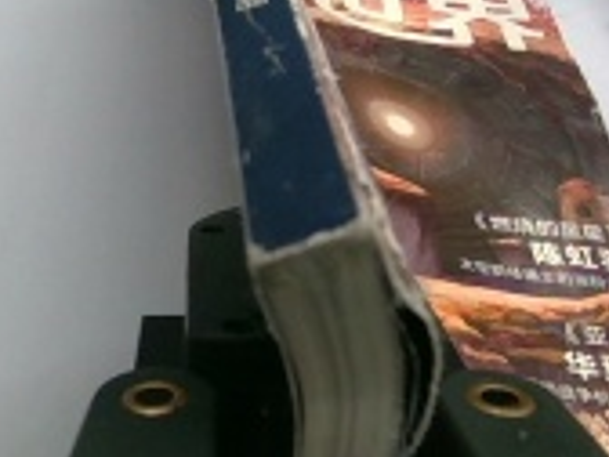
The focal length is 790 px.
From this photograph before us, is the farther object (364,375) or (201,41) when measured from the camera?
(201,41)

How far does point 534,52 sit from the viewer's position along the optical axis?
0.900 feet

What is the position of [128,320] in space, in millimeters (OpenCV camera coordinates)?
(-39, 20, 169)

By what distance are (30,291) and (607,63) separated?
235 millimetres

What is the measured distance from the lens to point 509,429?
7.1 centimetres

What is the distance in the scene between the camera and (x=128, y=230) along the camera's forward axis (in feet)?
0.612

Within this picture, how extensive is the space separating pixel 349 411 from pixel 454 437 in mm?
10

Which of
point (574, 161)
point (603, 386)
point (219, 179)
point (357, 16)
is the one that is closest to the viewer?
point (603, 386)

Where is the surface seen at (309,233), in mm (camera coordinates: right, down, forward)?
(0, 0, 61)

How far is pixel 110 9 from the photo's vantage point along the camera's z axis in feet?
0.811

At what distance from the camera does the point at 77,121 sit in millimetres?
207

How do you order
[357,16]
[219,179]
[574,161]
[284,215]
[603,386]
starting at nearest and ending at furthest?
[284,215]
[603,386]
[219,179]
[574,161]
[357,16]

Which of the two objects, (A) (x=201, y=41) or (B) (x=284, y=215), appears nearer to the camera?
(B) (x=284, y=215)

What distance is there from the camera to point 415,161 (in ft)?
0.735

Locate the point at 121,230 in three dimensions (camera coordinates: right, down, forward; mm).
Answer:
(-44, 0, 186)

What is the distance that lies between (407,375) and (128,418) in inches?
0.97

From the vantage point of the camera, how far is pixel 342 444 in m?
0.069

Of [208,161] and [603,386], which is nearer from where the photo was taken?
[603,386]

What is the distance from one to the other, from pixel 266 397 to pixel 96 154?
13.7cm

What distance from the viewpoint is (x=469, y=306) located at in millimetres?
192

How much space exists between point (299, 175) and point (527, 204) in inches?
6.66

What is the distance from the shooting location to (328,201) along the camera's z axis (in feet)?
0.208

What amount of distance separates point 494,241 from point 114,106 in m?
0.108
